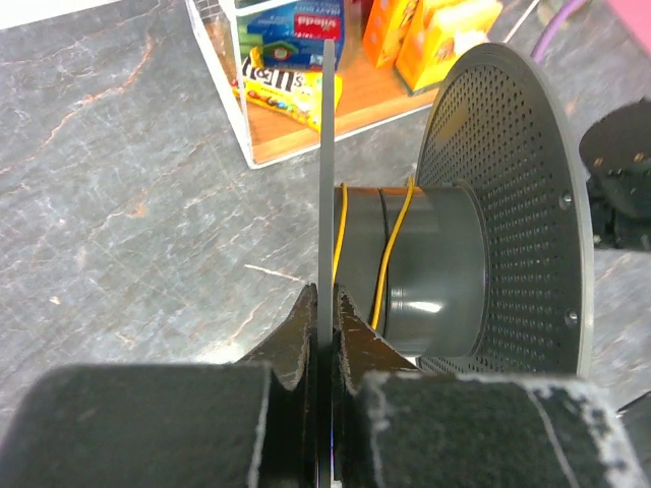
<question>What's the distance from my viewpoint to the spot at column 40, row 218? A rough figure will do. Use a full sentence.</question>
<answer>The scene depth at the spot at column 40, row 218 is 43 cm.</answer>
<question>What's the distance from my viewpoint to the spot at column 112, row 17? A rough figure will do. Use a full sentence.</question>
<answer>The scene depth at the spot at column 112, row 17 is 48 cm.</answer>
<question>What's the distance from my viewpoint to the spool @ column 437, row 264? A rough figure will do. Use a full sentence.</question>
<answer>The scene depth at the spool @ column 437, row 264 is 16 cm.</answer>
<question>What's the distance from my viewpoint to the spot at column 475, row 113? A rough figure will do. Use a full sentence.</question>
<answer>The scene depth at the spot at column 475, row 113 is 17 cm.</answer>
